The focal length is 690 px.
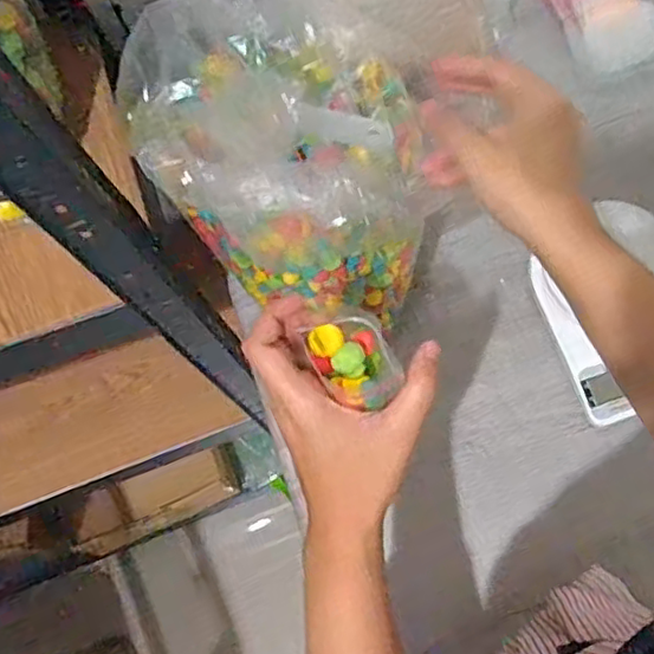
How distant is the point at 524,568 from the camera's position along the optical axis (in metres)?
0.504

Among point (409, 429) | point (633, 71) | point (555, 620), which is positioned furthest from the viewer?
point (633, 71)

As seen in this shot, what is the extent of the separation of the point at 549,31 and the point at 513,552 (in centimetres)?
51.9

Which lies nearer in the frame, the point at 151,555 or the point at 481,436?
the point at 481,436

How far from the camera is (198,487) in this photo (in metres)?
1.262

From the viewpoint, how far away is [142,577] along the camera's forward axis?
1374 millimetres

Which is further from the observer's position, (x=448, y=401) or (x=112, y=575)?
(x=112, y=575)

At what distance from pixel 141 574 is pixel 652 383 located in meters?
1.253

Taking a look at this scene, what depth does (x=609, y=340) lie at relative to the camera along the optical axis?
0.327 m

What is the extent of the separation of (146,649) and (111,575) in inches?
6.16

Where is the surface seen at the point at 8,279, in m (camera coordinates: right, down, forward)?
(-0.247, -0.035, 0.589)

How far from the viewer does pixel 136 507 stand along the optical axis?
1212mm

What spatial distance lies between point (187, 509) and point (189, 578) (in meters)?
0.249

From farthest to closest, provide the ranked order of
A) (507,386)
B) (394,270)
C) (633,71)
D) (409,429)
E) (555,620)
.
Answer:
(633,71), (507,386), (394,270), (555,620), (409,429)

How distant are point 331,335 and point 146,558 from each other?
118.0cm

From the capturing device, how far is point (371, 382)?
0.343 meters

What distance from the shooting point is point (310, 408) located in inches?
13.45

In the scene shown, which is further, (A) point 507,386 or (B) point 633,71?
(B) point 633,71

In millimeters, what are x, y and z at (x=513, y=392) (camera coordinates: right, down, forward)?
(159, 56, 563)

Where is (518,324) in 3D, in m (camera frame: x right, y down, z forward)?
(0.169, -0.001, 0.585)

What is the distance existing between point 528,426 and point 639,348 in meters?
0.235

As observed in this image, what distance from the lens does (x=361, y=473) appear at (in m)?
0.340

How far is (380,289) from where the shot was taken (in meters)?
0.521
